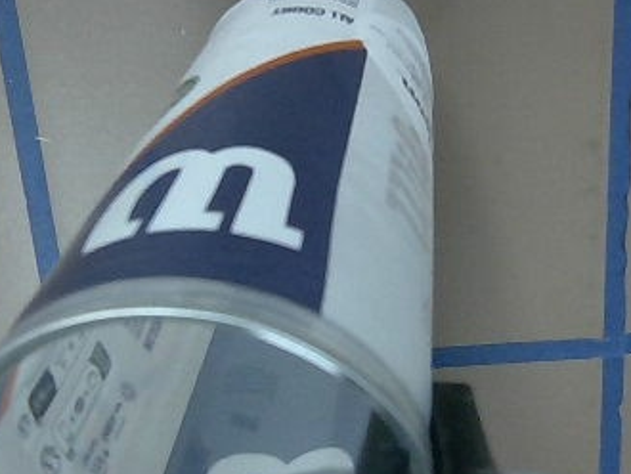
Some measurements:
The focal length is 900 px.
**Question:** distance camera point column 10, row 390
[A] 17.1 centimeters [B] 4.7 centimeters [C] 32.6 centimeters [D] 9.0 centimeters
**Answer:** [A]

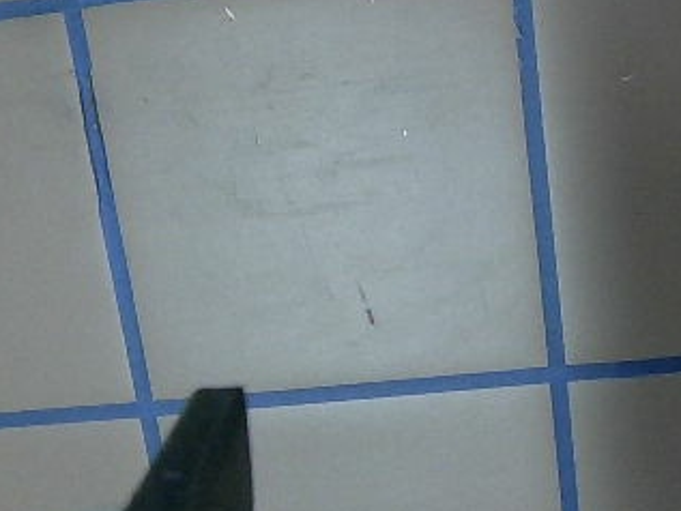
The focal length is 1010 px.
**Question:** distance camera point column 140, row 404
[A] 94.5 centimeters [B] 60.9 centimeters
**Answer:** [B]

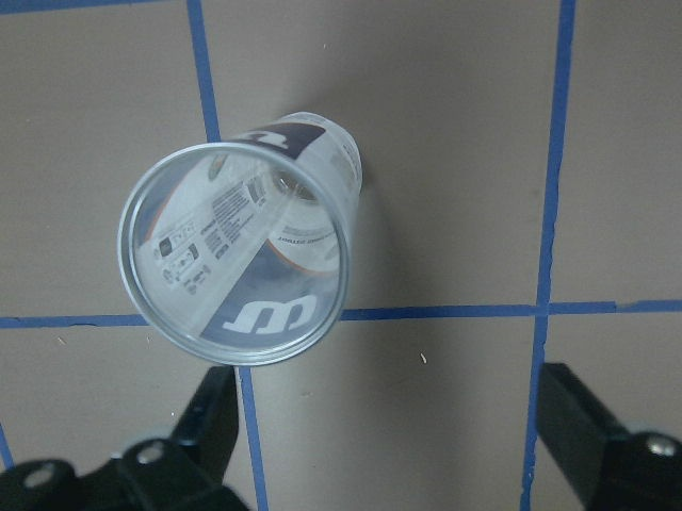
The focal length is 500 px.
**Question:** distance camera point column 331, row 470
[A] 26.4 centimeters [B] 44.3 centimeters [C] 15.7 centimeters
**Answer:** [B]

